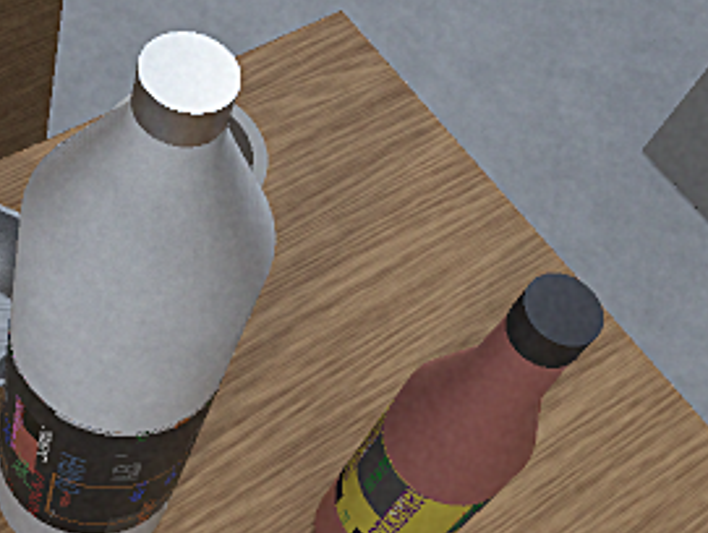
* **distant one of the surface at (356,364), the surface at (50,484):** the surface at (356,364)
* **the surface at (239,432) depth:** 650mm
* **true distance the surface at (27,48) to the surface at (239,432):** 658mm
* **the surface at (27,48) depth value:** 1181mm
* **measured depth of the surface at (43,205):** 401mm
